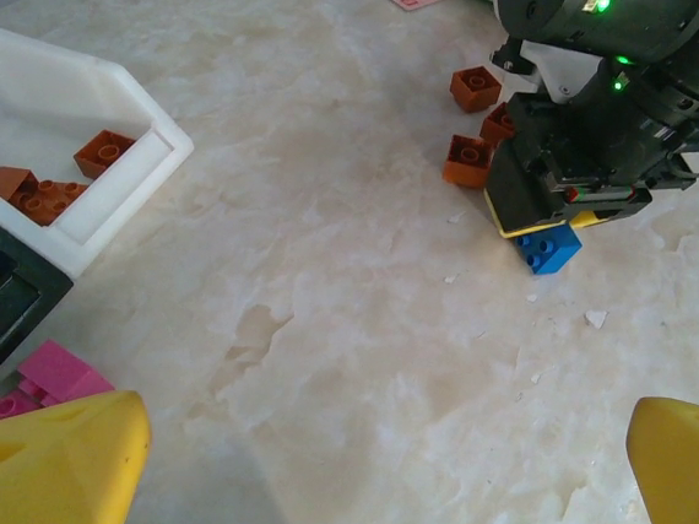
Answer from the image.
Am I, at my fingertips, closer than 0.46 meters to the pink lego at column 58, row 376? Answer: Yes.
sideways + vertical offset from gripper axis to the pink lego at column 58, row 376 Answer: Left: 0.161 meters; down: 0.088 meters.
